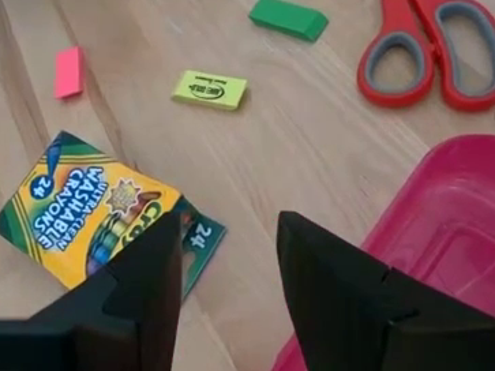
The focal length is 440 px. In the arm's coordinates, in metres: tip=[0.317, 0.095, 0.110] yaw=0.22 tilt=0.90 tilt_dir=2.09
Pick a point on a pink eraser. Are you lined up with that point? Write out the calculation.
Pink eraser: at (70, 56)
Spot straight below the gripper: (298, 302)
Offset right in the image ~ -0.146 m
Offset up in the image ~ 0.184 m
Image right, in the arm's axes = (cos(yaw), sin(yaw)) = (cos(0.22), sin(0.22)) = (0.976, 0.218)
Image up, in the arm's axes = (-sin(yaw), cos(yaw)) = (-0.218, 0.976)
Move = offset right * image right + offset up * image up = -0.146 * (0.976, 0.218) + 0.184 * (-0.218, 0.976) = (-0.183, 0.148) m
New position = tip + move = (0.317, 0.095) + (-0.183, 0.148) = (0.134, 0.243) m
Distance to move = sqrt((-0.183)**2 + 0.148**2) = 0.235 m
Lined up (within 0.02 m)? 0.235 >= 0.02, so no
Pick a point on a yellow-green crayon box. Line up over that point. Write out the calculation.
Yellow-green crayon box: at (85, 203)
Spot straight below the gripper: (298, 302)
Offset right in the image ~ -0.107 m
Offset up in the image ~ 0.055 m
Image right, in the arm's axes = (cos(yaw), sin(yaw)) = (cos(0.22), sin(0.22)) = (0.976, 0.218)
Image up, in the arm's axes = (-sin(yaw), cos(yaw)) = (-0.218, 0.976)
Move = offset right * image right + offset up * image up = -0.107 * (0.976, 0.218) + 0.055 * (-0.218, 0.976) = (-0.116, 0.030) m
New position = tip + move = (0.317, 0.095) + (-0.116, 0.030) = (0.201, 0.125) m
Distance to move = sqrt((-0.116)**2 + 0.030**2) = 0.120 m
Lined up already (within 0.02 m)? 0.120 >= 0.02, so no
